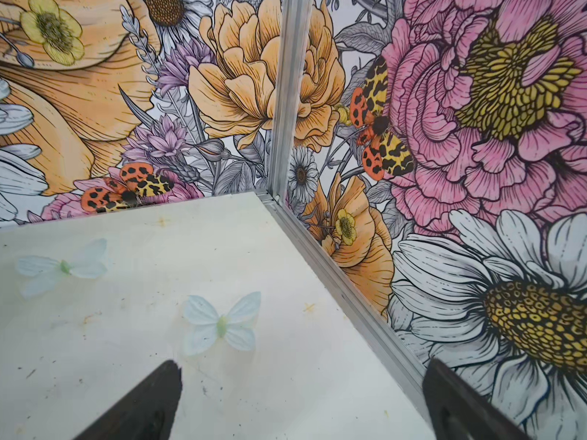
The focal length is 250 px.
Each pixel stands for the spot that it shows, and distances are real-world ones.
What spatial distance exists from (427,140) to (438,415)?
301 millimetres

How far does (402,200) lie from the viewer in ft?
1.159

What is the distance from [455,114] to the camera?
277 mm

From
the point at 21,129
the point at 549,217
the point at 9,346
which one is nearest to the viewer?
the point at 549,217

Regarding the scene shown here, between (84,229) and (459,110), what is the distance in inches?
22.23

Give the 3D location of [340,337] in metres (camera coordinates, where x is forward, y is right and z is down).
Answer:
(0.333, 0.065, 0.153)

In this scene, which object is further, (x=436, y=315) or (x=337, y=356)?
(x=436, y=315)

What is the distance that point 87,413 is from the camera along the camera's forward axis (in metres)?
0.234

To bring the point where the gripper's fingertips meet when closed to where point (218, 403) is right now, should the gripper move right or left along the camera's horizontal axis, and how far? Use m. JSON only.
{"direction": "left", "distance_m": 0.080}

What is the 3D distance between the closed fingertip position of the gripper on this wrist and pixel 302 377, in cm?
22.9

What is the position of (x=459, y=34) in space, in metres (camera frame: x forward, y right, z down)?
(0.263, 0.174, -0.181)

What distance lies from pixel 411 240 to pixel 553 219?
0.150 meters

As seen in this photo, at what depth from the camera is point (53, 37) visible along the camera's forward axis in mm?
346

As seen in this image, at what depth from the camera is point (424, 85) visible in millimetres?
301

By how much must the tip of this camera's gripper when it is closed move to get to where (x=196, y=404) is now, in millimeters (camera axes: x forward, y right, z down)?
(159, -102, 124)

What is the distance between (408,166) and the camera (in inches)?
13.23

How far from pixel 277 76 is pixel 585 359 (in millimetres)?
578

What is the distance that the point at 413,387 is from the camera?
0.992 ft

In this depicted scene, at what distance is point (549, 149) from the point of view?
0.711ft

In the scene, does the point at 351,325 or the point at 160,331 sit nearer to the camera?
the point at 160,331

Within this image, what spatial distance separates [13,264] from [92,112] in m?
0.232

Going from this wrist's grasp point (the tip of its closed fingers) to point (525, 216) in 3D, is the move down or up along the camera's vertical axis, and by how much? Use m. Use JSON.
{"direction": "up", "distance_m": 0.058}

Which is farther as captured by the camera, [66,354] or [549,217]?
[66,354]

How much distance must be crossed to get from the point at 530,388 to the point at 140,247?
1.791 ft

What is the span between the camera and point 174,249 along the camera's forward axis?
0.415 metres

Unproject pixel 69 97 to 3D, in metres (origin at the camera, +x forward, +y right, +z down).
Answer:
(0.381, -0.325, -0.167)

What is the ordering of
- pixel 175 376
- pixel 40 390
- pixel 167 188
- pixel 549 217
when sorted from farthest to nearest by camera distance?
pixel 167 188 → pixel 40 390 → pixel 549 217 → pixel 175 376
